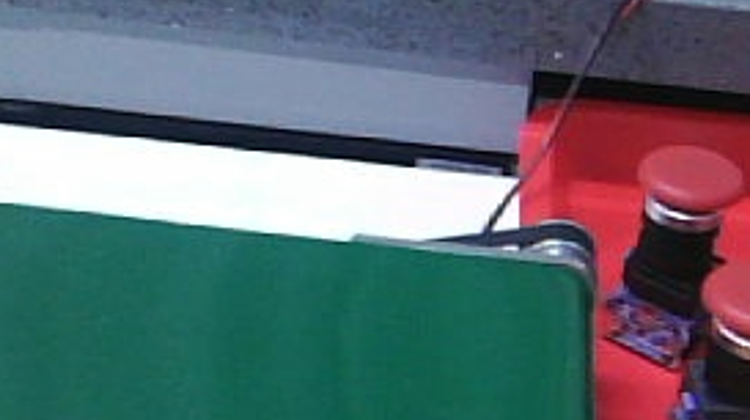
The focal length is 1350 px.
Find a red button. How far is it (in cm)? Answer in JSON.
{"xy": [696, 182], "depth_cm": 46.7}
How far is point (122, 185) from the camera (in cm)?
57.3
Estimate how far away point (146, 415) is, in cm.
35.4
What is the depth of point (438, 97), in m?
0.599
